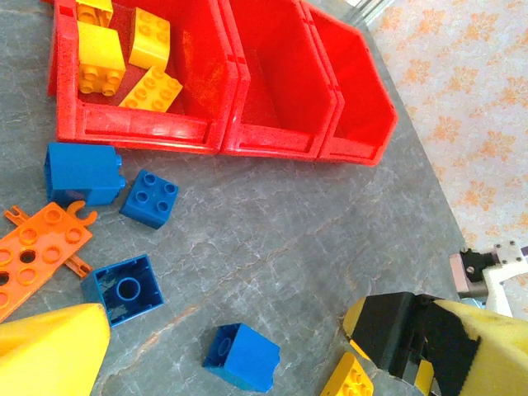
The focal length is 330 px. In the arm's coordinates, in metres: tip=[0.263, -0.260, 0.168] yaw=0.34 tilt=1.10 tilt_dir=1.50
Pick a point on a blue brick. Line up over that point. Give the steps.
Blue brick: pixel (242, 356)
Spot straight below the gripper: (115, 349)
Gap right in the picture ≈ 0.076 m
Gap up in the picture ≈ -0.002 m
Picture right, in the arm's axes = (cos(yaw), sin(yaw)) = (cos(0.34), sin(0.34)) = (0.943, 0.333)
Picture up, in the arm's axes = (-sin(yaw), cos(yaw)) = (-0.333, 0.943)
Move = gap right × picture right + gap up × picture up = 0.076 × (0.943, 0.333) + (-0.002) × (-0.333, 0.943) = (0.072, 0.023) m
Goal = tip + move = (0.263, -0.260) + (0.072, 0.023) = (0.335, -0.237) m
Length of the move = √(0.072² + 0.023²) = 0.076 m
Lined up already (within 0.02 m)? 0.076 ≥ 0.02, so no
